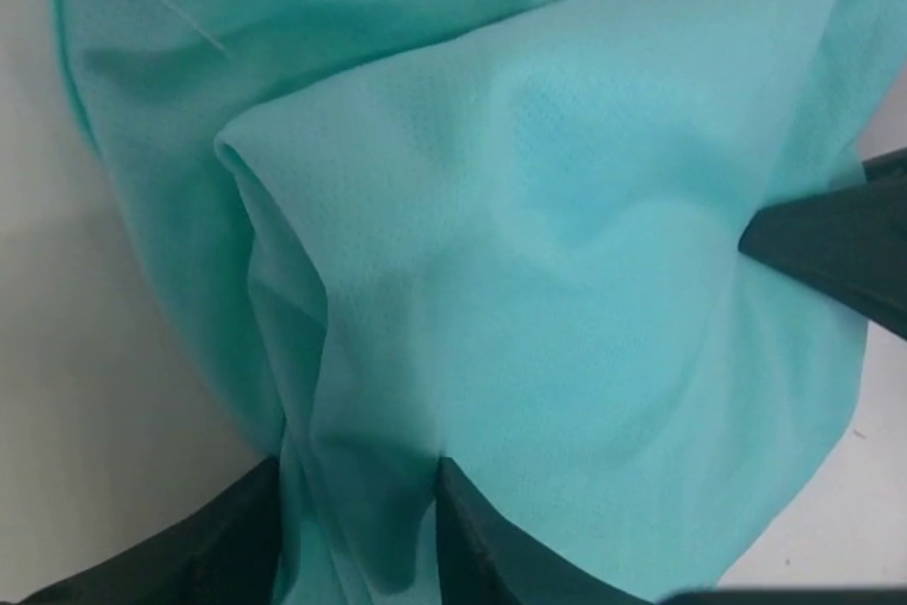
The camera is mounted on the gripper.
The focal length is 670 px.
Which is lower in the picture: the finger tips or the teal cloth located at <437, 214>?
the finger tips
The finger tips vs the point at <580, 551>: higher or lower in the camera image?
higher
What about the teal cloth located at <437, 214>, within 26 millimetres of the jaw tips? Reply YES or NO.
NO
